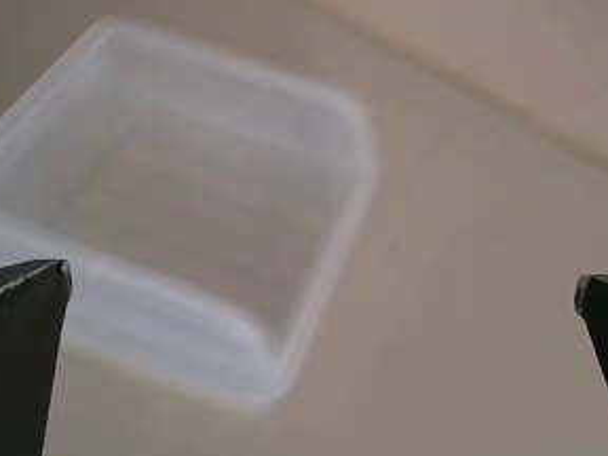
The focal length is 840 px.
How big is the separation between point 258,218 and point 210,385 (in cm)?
7.1

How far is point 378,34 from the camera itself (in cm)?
39.0

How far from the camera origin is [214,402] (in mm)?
238

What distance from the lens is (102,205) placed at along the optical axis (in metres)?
0.283

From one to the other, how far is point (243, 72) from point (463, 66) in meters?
0.108

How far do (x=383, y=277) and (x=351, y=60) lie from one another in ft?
0.421

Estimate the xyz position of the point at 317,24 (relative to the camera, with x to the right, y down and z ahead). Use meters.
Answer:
(0.006, -0.095, 0.387)

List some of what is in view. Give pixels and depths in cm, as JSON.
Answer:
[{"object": "box", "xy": [159, 205], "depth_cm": 28.7}]

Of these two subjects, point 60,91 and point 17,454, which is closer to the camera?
point 17,454

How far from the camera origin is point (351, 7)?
402 millimetres

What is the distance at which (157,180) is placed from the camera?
0.296 metres

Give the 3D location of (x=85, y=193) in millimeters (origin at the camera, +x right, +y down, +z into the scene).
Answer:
(-76, -12, 285)

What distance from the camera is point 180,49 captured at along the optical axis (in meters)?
0.334

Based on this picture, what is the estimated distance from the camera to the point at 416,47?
1.268 feet

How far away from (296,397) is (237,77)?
144mm

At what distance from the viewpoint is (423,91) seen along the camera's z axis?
363 millimetres
